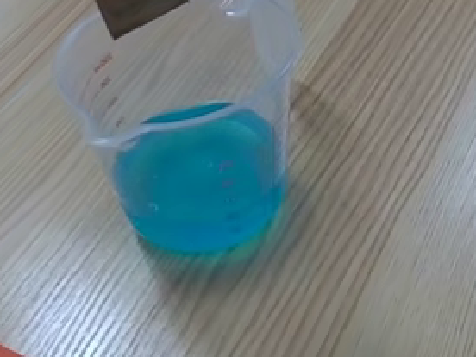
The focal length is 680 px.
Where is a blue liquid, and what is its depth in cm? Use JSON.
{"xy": [200, 187], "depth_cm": 26.0}
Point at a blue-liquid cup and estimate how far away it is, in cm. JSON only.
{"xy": [181, 100], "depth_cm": 32.3}
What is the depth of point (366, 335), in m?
0.263
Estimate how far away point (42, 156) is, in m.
0.358
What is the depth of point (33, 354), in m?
0.282
